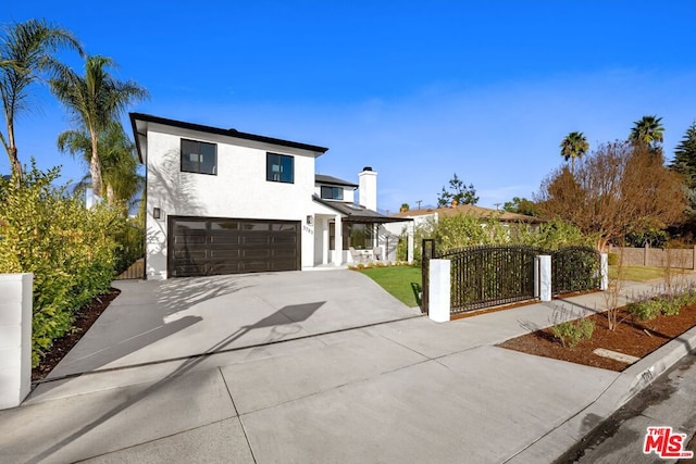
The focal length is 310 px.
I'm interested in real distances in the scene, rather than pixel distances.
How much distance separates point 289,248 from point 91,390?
423 inches

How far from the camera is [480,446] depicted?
8.80ft

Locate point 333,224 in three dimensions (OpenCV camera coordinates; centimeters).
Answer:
(-84, -43, 1775)

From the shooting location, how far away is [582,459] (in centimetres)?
261

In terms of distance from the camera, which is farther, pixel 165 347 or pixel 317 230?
pixel 317 230

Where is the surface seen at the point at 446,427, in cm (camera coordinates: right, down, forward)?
(93, 184, 293)

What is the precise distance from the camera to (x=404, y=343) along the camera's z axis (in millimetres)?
5215

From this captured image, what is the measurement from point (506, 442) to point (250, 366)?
3111 millimetres

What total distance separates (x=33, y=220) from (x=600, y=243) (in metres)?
26.3

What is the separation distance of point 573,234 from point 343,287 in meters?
8.70

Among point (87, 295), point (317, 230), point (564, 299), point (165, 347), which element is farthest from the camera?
point (317, 230)

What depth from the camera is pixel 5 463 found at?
7.77 ft

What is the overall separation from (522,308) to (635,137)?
89.6ft

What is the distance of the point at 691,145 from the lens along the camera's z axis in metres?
26.2

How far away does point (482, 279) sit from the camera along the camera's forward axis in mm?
7820

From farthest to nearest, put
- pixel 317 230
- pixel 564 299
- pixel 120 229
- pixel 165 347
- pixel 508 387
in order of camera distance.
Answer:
pixel 317 230, pixel 120 229, pixel 564 299, pixel 165 347, pixel 508 387

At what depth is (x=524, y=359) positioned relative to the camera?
15.1 feet

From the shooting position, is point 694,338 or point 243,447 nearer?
point 243,447

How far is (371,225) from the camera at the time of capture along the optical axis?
62.2 feet

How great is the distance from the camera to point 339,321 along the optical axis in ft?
21.6

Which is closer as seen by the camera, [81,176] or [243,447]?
[243,447]

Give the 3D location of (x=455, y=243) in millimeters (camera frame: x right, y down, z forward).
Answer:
(3343, 373, 9711)

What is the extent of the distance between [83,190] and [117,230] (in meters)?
3.04
